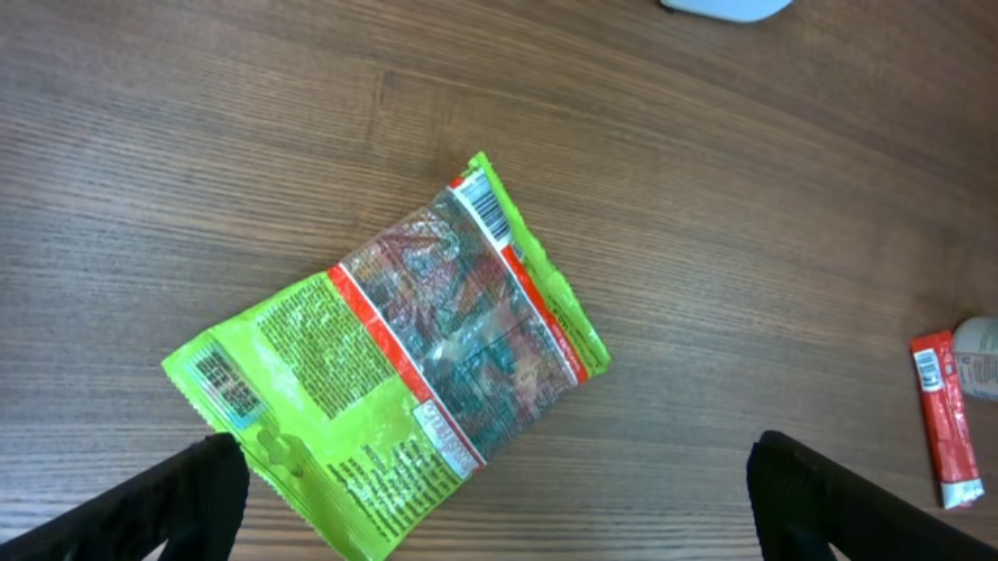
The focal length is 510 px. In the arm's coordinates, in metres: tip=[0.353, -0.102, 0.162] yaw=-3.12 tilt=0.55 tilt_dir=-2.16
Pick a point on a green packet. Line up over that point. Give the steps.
Green packet: at (390, 359)
Going straight down, the gripper lands at: (390, 345)
Offset right in the image: about 0.001 m
Offset up in the image: about -0.007 m
Image right, in the arm's axes = (cos(yaw), sin(yaw)) = (cos(-3.12), sin(-3.12)) = (-1.000, -0.022)
Image up, in the arm's axes = (-sin(yaw), cos(yaw)) = (0.022, -1.000)
Move = offset right * image right + offset up * image up = 0.001 * (-1.000, -0.022) + (-0.007) * (0.022, -1.000) = (-0.001, 0.007) m
New position = tip + move = (0.353, -0.102) + (-0.001, 0.007) = (0.352, -0.095) m
Distance to move = sqrt((-0.001)^2 + 0.007^2) = 0.007 m
Lined up before the move (within 0.02 m)? 0.007 < 0.02, so yes
